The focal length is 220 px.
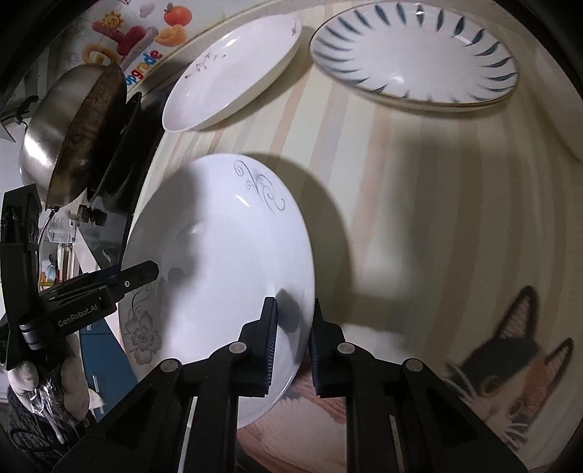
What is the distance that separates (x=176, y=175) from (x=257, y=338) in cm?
15.2

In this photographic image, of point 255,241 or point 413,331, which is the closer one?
point 413,331

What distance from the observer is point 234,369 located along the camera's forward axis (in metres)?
0.067

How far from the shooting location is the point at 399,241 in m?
0.104

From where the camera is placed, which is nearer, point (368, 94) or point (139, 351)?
point (368, 94)

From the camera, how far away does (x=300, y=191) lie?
13.4cm

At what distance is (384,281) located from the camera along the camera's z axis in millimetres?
106

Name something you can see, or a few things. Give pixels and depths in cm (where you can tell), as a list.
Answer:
- tilted steel pan (73, 127)
- pink-blossom plate (233, 73): 20.2 cm
- blue-streaked plate (415, 58)

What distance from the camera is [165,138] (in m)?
0.245

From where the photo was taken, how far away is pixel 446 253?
92mm

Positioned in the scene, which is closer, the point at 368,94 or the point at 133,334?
the point at 368,94

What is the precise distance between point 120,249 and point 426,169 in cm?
36.3

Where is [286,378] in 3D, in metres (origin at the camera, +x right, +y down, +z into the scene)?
(-0.003, 0.063, 0.095)

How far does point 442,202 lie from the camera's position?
9.5 cm

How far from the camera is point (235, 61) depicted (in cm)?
20.7

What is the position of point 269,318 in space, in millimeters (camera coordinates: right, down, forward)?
(-10, 32, 96)

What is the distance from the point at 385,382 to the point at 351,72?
0.193 metres
